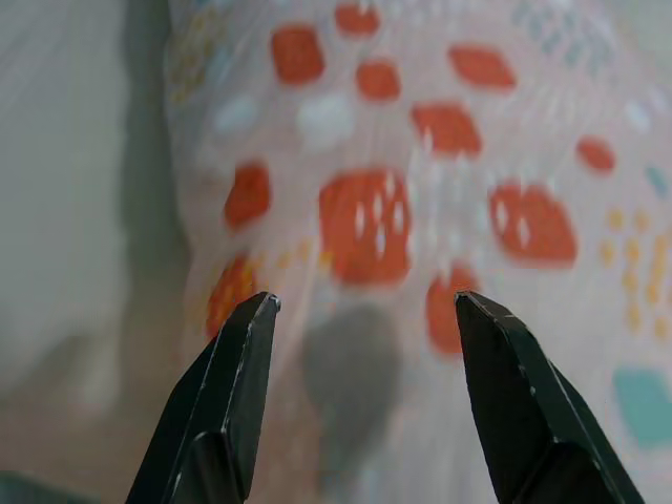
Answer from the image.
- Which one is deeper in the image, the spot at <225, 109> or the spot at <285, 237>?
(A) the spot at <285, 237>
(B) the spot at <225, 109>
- (B) the spot at <225, 109>
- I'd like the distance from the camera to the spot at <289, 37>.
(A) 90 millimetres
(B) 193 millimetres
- (B) 193 millimetres
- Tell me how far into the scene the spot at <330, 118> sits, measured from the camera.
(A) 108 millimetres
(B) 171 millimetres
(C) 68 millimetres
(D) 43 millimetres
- (B) 171 millimetres
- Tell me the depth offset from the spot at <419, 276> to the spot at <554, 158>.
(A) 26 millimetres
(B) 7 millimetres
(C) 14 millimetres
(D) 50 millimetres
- (A) 26 millimetres
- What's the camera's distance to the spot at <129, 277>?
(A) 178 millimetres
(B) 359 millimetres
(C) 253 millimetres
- (C) 253 millimetres
